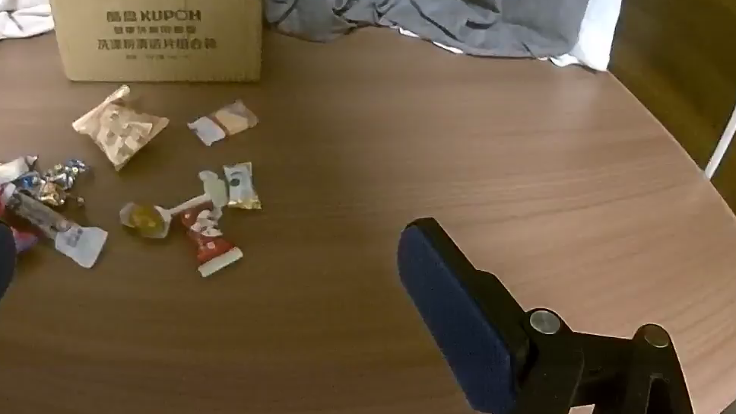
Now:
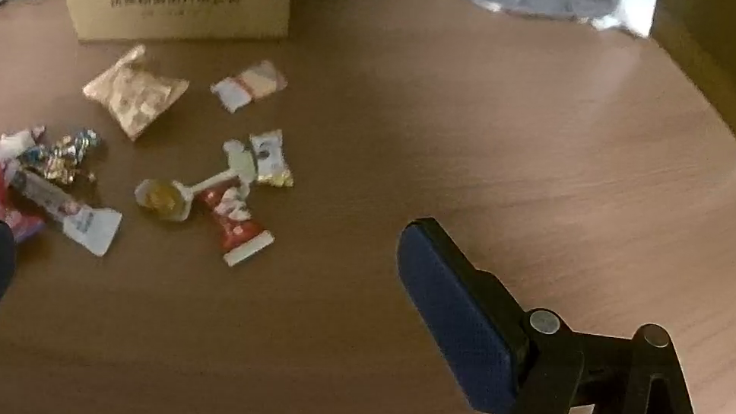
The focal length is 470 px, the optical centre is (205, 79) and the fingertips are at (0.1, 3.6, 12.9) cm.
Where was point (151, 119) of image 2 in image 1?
[134, 151]
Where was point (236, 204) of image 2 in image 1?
[209, 223]
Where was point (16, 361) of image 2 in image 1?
[10, 357]
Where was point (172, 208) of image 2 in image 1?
[153, 227]
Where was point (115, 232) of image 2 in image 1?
[102, 247]
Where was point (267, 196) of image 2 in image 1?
[237, 218]
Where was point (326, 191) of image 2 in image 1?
[291, 213]
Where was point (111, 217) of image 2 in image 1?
[98, 234]
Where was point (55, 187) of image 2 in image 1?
[47, 208]
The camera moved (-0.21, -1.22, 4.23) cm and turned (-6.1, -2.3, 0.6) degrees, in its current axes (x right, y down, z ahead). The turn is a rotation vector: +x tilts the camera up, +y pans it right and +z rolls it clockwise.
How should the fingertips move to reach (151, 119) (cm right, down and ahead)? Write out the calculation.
In image 1: (134, 151)
Lens distortion: small
Without the rotation = (134, 151) rotated by (6.1, 2.3, -0.6) degrees = (154, 101)
Disparity in y = 101 - 119 = -18 px
Pixels from centre = 101 - 79 = 22 px
Depth = (focal length · move down - pixels from centre · move ahead) / disparity = (470 · (-1.22) - 22 · 4.23) / (-18) = (-573.4 - 93.06) / (-18) = -666.46 / (-18) = 37.0 cm
Right of the camera = (x - centre x) · depth / focal length = (151 - 205) · 37.0 / 470 = -4.3 cm
Down from the camera = (y - centre y) · depth / focal length = (119 - 79) · 37.0 / 470 = 3.1 cm
From the fingertips = (right, down, depth) - fingertips = (-4.3, 3.1, 37.0) - (0.1, 3.6, 12.9) = (-4.4, -0.5, 24.1) cm
If I closed now, would that point be between the fingertips? no
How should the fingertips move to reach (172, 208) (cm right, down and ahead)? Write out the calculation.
In image 1: (153, 227)
Lens distortion: too large to triangulate
Depth ≈ 31.2 cm
Right of the camera ≈ -2.2 cm
Down from the camera ≈ 8.8 cm
From the fingertips = (right, down, depth) - fingertips = (-2.2, 8.8, 31.2) - (0.1, 3.6, 12.9) = (-2.3, 5.2, 18.3) cm
If I closed now, would that point be between the fingertips? no
